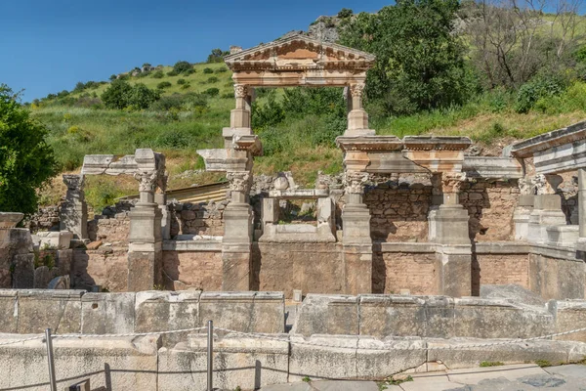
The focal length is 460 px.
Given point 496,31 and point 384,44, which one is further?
point 496,31

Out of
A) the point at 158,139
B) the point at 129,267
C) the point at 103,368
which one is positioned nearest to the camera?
the point at 103,368

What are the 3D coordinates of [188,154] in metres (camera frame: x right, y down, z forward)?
(-5.87, -2.27, 25.78)

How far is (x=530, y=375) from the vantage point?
489cm

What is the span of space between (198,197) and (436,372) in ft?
46.9

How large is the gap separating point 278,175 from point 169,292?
785cm

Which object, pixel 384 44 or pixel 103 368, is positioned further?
pixel 384 44

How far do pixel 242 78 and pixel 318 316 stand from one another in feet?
28.5

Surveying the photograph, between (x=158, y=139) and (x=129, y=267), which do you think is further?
(x=158, y=139)

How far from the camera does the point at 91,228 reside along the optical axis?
1401cm

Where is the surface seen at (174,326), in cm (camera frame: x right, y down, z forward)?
(-142, 157, 552)

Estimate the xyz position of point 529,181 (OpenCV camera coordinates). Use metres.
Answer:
(6.42, -0.38, 12.50)

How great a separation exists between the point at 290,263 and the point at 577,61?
88.3 ft

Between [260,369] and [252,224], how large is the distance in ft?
22.7

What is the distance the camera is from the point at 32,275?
8961mm

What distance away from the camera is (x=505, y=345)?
5188mm

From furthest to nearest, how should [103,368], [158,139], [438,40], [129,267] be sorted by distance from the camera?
1. [158,139]
2. [438,40]
3. [129,267]
4. [103,368]

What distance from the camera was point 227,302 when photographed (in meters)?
5.52

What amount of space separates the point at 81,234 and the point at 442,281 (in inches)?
400

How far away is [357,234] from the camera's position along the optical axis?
11.4m

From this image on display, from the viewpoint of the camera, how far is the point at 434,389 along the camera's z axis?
4691 mm

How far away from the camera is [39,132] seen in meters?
15.9

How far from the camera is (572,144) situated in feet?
32.3
